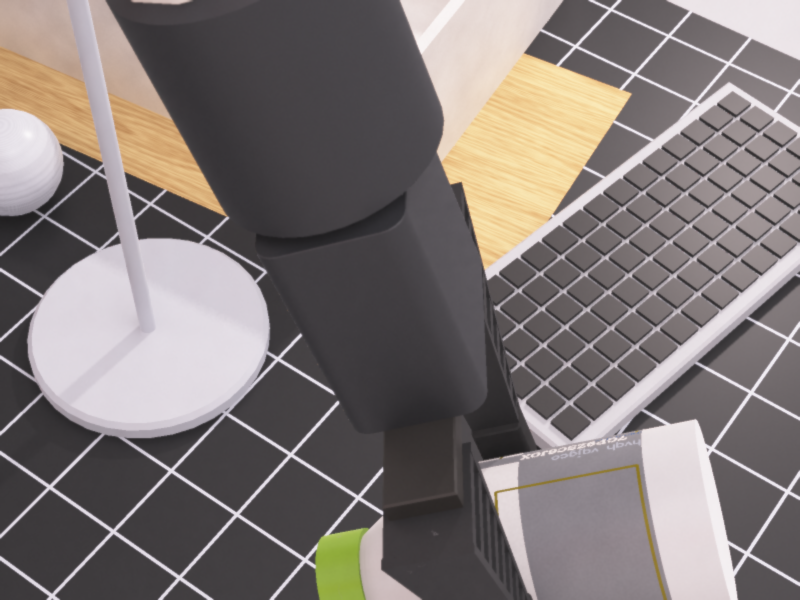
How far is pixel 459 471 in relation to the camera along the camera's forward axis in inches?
13.52

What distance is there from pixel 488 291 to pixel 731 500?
1.481ft

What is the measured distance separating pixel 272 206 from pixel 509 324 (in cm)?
59.2

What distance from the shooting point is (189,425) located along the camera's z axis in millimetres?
859

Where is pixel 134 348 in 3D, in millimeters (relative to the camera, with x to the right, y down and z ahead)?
(-155, 28, 883)

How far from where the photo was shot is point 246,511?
83.2 cm

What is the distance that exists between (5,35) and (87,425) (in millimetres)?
332

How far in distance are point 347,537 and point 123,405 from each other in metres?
0.439

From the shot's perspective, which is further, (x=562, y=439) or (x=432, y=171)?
(x=562, y=439)

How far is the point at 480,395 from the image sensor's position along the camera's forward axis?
0.349m

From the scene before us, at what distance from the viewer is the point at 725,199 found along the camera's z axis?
0.951 m

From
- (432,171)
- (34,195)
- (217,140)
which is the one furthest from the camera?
(34,195)

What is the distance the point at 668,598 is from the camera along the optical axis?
1.328ft

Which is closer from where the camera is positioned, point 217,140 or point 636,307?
point 217,140

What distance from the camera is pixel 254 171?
29.9cm

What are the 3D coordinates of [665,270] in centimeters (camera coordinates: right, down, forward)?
(16.2, -1.8, 91.9)

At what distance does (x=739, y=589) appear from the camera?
2.635 ft
